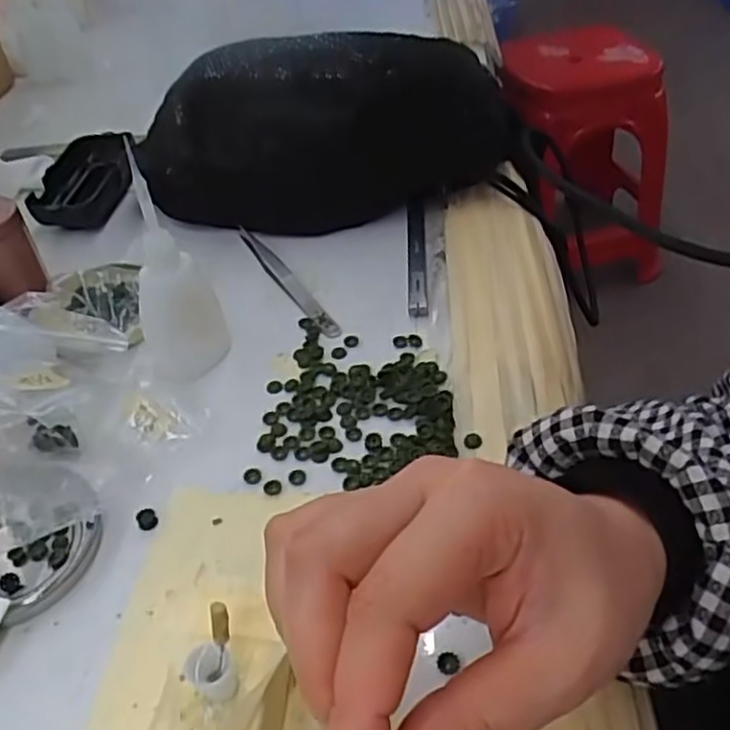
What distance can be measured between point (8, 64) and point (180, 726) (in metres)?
0.742

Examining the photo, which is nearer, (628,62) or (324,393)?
(324,393)

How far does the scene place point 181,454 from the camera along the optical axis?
13.50 inches

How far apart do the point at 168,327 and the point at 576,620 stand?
0.253m

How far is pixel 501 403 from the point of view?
0.351 m

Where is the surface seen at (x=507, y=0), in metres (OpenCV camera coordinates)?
(0.511, -1.309, 2.577)

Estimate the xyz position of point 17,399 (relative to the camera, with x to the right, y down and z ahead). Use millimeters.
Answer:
(-157, 15, 324)

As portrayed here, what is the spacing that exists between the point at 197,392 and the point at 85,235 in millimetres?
215

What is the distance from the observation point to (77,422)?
351 millimetres

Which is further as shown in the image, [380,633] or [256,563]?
[256,563]

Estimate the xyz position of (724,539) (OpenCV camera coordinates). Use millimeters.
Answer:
(115, 56, 230)

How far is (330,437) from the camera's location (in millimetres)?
348

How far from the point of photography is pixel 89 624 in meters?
0.288

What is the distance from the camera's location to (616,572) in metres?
0.202

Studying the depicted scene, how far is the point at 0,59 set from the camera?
2.433 feet

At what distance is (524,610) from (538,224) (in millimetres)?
335

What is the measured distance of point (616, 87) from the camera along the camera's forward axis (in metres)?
1.404

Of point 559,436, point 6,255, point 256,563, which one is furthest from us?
point 6,255

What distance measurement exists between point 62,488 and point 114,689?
0.099 metres

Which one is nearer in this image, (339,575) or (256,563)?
(339,575)

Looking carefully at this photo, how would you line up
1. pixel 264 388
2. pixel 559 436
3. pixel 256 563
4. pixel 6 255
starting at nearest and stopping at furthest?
pixel 559 436, pixel 256 563, pixel 264 388, pixel 6 255

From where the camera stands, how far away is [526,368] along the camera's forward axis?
0.365 metres

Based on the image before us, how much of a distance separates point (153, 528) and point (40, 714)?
0.270ft
